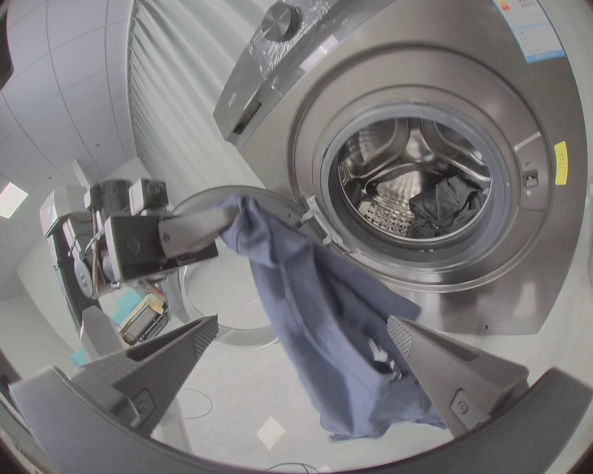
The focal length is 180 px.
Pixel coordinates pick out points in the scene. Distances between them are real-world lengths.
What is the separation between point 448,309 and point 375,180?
0.448 metres

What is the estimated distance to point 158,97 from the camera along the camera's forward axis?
1.230m

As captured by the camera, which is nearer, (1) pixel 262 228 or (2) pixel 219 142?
(1) pixel 262 228

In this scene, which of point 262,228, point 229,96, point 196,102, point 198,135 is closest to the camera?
point 262,228

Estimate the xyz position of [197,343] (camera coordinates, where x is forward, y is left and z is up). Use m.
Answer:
(0.078, 0.050, -0.054)

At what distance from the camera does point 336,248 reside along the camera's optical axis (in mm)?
457

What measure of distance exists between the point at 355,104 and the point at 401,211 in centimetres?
43.8

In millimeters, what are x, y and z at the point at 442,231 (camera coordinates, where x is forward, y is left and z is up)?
(369, -353, 9)

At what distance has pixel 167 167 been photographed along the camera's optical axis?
2258 millimetres

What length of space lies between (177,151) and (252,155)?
1.952 m

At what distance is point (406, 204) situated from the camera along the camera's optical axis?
534 mm

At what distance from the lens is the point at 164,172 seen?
2489 millimetres

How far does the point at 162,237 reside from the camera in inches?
4.82

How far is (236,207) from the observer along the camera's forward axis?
0.116 m

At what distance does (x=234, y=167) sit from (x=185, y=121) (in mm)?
685

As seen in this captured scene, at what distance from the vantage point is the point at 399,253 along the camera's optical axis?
373 mm

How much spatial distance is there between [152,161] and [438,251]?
12.781ft

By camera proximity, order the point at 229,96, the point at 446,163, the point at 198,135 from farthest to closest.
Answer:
1. the point at 198,135
2. the point at 446,163
3. the point at 229,96

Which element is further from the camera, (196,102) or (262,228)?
(196,102)

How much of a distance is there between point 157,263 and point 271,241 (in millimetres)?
102

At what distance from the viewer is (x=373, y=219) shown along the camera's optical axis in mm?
595

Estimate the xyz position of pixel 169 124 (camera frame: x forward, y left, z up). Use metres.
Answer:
(1.435, 1.321, 1.143)

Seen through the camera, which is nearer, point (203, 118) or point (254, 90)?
point (254, 90)
